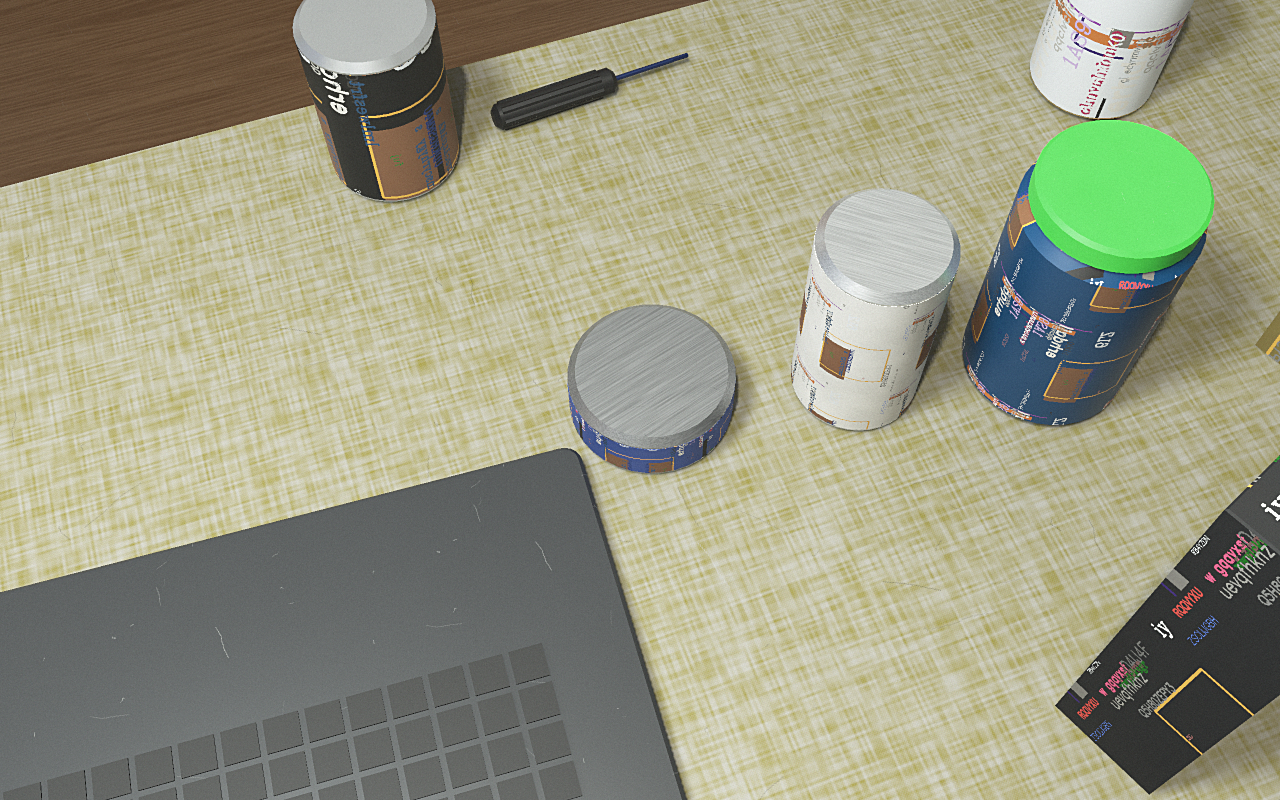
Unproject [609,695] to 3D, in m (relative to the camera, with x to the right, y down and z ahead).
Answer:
(-0.014, 0.135, 0.611)

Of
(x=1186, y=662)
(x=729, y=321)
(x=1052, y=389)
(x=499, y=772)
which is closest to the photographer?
(x=1186, y=662)

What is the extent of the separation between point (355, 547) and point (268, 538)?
0.043m

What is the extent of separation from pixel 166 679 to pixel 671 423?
264 millimetres

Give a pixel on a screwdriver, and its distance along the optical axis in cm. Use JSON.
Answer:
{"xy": [562, 95], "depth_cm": 79.1}

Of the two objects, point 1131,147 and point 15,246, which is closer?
point 1131,147

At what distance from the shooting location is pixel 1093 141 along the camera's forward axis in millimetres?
599

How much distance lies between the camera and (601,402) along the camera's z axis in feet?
2.171

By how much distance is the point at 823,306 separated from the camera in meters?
0.617

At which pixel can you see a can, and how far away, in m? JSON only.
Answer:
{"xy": [872, 306], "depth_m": 0.593}

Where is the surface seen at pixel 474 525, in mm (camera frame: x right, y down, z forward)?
(-81, 61, 654)

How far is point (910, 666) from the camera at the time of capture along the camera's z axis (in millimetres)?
630

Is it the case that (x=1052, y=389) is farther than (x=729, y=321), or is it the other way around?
(x=729, y=321)

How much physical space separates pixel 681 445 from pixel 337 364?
195 mm

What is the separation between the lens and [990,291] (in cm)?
65.3

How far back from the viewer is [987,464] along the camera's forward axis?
0.683 metres

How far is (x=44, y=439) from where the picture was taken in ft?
2.270

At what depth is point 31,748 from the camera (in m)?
0.599

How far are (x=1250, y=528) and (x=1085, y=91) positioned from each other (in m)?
0.414
